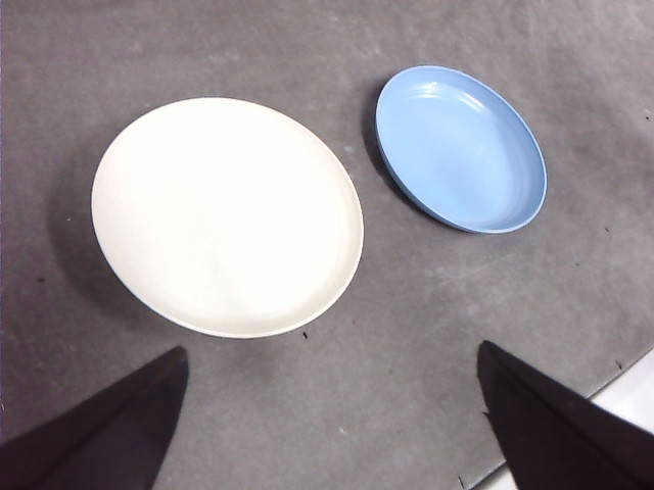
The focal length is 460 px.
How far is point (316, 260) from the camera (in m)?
0.379
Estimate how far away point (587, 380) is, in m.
0.437
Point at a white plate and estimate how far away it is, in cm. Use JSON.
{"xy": [226, 214], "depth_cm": 37.2}
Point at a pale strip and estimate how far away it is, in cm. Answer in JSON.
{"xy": [613, 393], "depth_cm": 44.1}
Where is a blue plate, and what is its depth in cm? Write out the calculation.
Pixel: (461, 148)
Edge pixels: (388, 80), (529, 222)
Size in the image = √((529 - 388)² + (222 - 80)²) = 200 px
True size ≈ 20.4 cm
Depth = focal length · true size / size in the image = 460 · 20.4 / 200 = 46.9 cm
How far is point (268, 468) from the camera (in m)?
0.308
